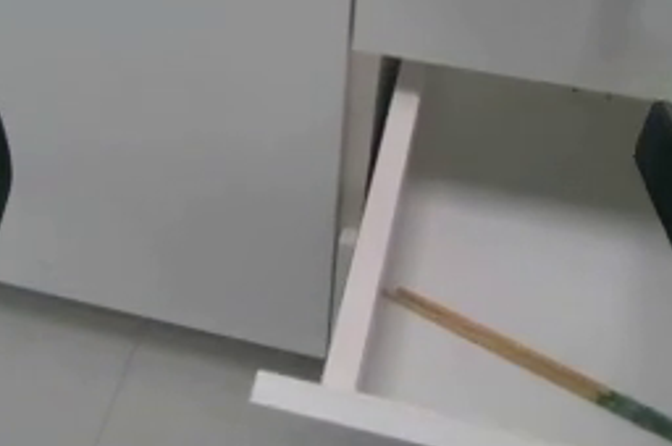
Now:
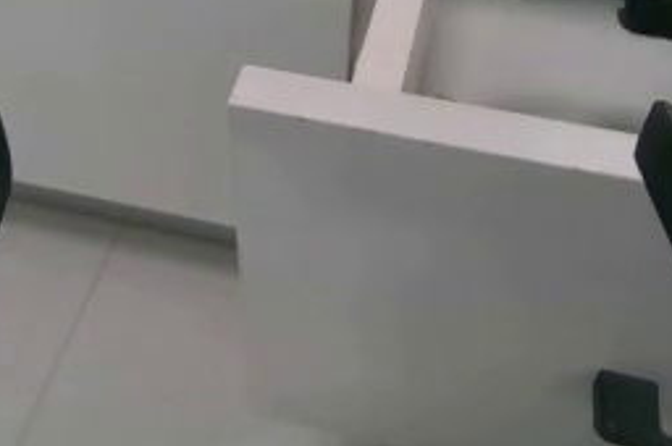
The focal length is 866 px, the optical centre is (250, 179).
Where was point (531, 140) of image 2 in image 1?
[436, 435]
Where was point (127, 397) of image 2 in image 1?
out of view
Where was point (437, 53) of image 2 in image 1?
[399, 243]
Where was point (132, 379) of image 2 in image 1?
out of view
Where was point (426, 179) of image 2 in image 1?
out of view
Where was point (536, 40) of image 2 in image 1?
[476, 231]
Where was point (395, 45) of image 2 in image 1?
[359, 320]
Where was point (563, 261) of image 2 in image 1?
out of view
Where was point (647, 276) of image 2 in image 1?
out of view
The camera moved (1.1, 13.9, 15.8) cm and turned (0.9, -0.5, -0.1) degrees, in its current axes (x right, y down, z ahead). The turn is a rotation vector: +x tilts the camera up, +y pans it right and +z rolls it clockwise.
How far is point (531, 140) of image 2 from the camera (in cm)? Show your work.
In image 1: (436, 435)
Lens distortion: small
Without the rotation = (436, 435) rotated by (-0.9, 0.5, 0.1) degrees = (444, 451)
Disparity in y = 451 - 140 = 311 px
Pixels from centre = 451 - 179 = 272 px
Depth = (focal length * move down - pixels from centre * move ahead) / disparity = (866 * 13.9 - 272 * 15.8) / 311 = (12037.4 - 4297.6) / 311 = 7739.8 / 311 = 24.9 cm
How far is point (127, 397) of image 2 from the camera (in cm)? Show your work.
In image 1: out of view, so can't triangulate
Depth ≈ 72.7 cm
